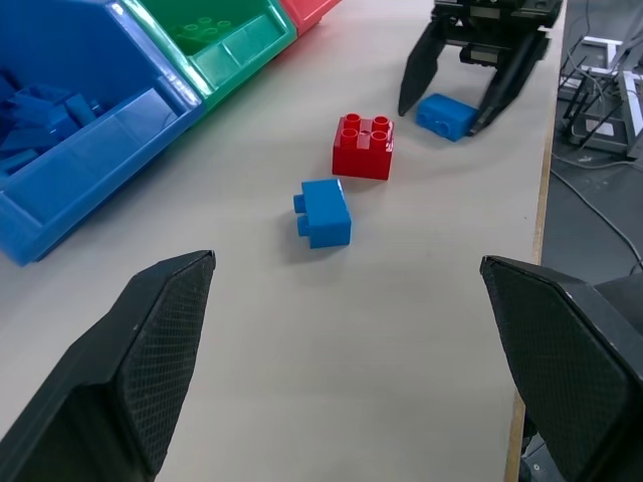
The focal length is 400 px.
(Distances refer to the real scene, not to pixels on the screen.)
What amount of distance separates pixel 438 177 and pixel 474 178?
0.068 feet

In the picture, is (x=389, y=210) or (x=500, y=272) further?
(x=389, y=210)

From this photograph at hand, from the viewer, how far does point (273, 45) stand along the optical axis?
0.921ft

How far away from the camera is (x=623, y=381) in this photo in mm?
57

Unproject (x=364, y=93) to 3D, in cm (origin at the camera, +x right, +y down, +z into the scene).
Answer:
(3.3, -11.2, 29.7)

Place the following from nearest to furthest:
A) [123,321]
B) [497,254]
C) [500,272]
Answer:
1. [123,321]
2. [500,272]
3. [497,254]

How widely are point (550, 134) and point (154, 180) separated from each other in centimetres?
25.0

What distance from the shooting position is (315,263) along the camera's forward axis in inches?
7.43

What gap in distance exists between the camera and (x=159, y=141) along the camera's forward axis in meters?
0.202

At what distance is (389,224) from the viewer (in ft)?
0.675

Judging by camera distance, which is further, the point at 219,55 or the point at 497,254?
the point at 219,55

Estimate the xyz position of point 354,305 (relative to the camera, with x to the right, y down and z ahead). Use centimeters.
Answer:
(1.5, 2.7, 17.1)

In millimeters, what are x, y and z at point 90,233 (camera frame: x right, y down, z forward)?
(-117, -5, 200)

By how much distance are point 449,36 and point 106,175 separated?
0.799ft

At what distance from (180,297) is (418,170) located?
0.616 ft

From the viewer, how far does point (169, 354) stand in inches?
2.81

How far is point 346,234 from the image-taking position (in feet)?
0.622

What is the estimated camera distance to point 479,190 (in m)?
0.222

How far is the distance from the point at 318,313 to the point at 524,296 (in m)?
0.098

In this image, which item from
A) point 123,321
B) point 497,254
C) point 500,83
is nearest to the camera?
point 123,321

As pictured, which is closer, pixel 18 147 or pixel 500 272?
pixel 500 272

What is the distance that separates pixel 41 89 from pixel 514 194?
29.4 cm

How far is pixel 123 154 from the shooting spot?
0.610ft
